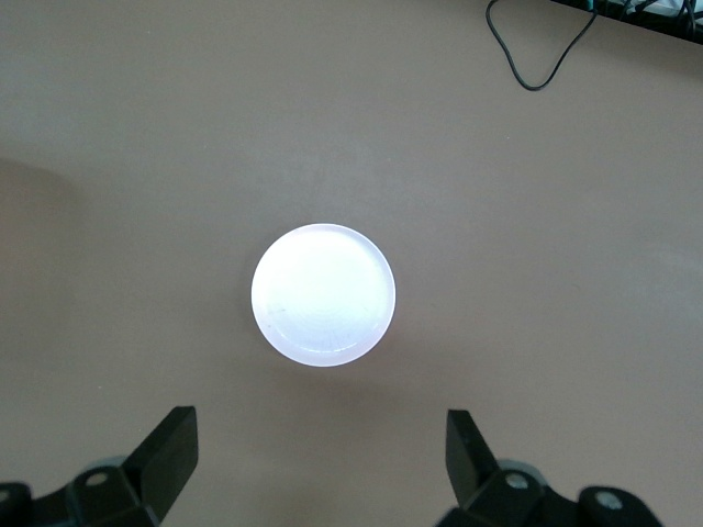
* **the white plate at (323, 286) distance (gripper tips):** 40.0 centimetres
